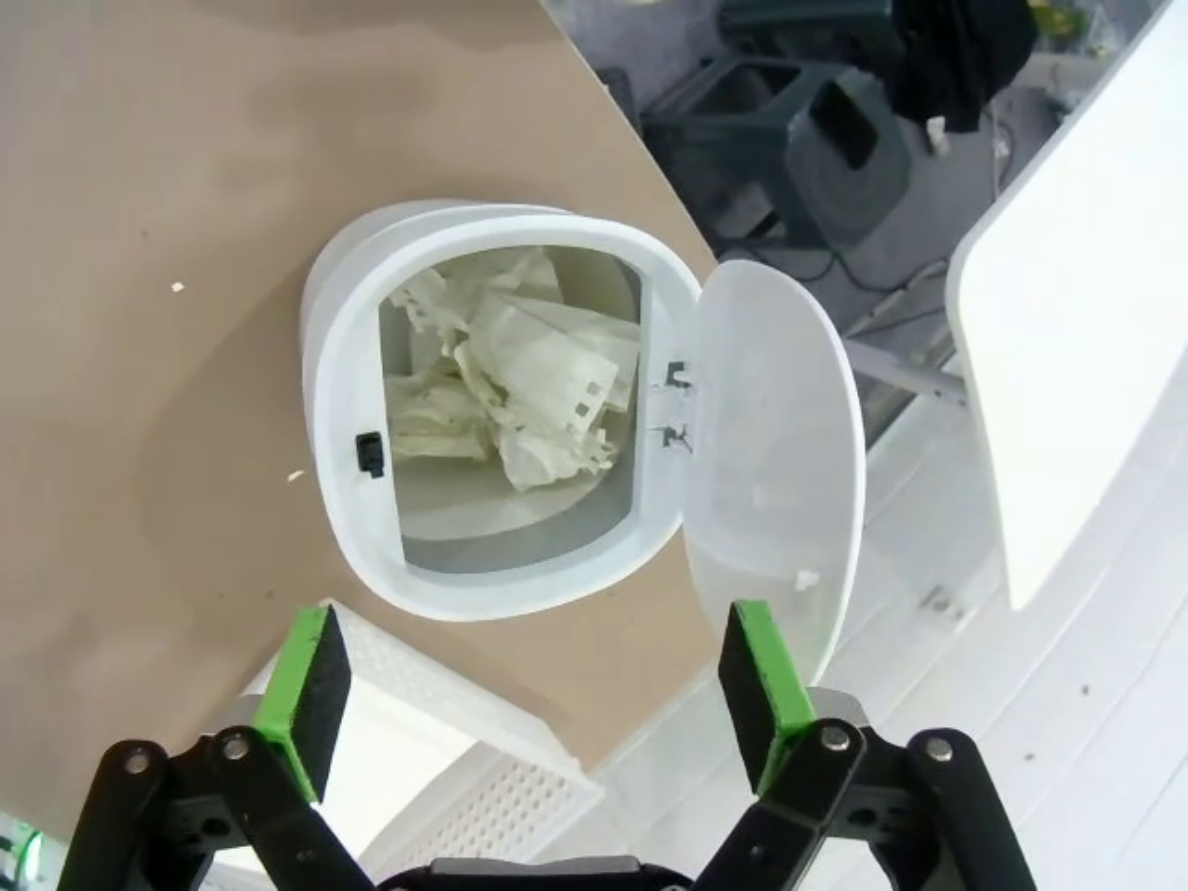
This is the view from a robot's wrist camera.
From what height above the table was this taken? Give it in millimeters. It's 314 mm up.
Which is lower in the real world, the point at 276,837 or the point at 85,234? It's the point at 85,234.
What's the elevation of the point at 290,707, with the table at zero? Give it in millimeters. It's 222 mm up.
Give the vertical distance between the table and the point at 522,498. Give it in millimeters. It's 76 mm up.
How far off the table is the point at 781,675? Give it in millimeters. Its height is 250 mm.
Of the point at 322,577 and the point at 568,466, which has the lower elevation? It's the point at 322,577.
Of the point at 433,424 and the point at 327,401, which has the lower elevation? The point at 433,424 is lower.
